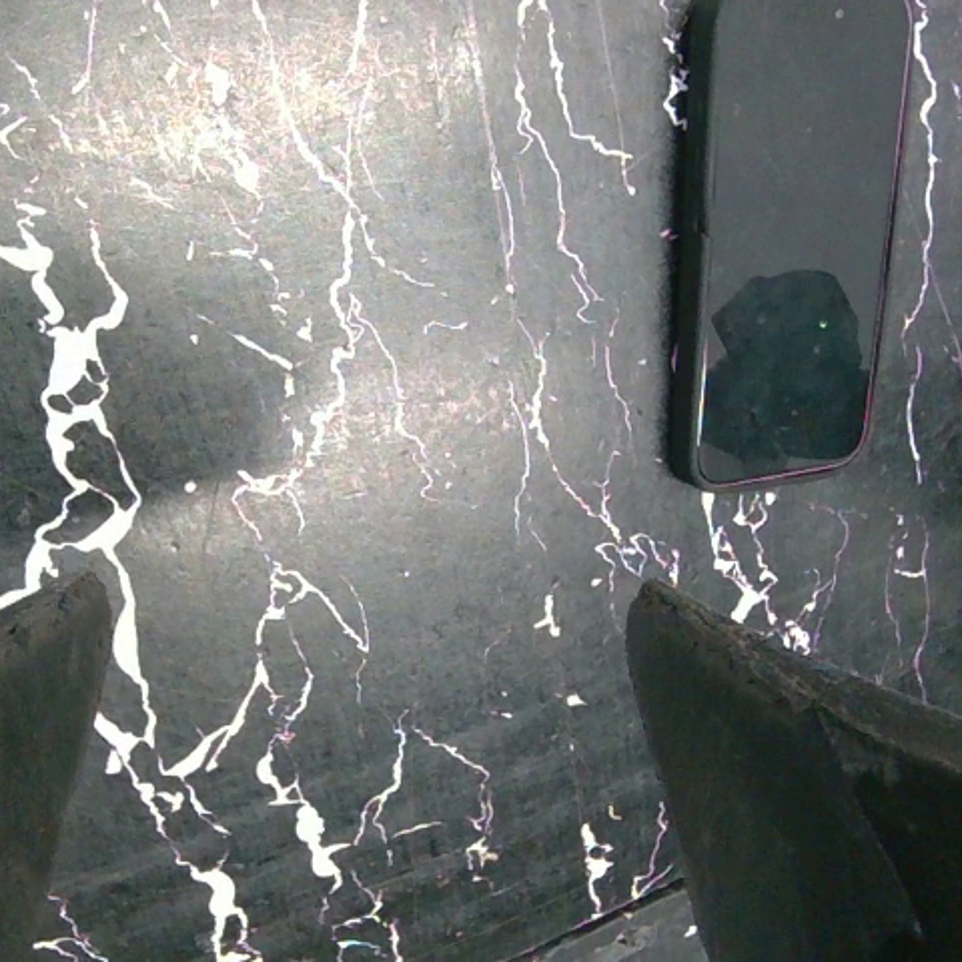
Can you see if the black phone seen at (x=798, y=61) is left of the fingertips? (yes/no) no
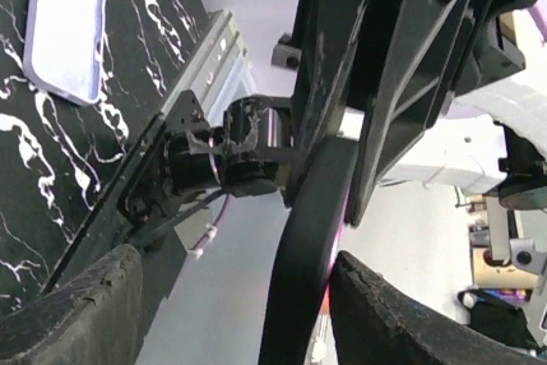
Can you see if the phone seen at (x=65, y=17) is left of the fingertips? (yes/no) yes
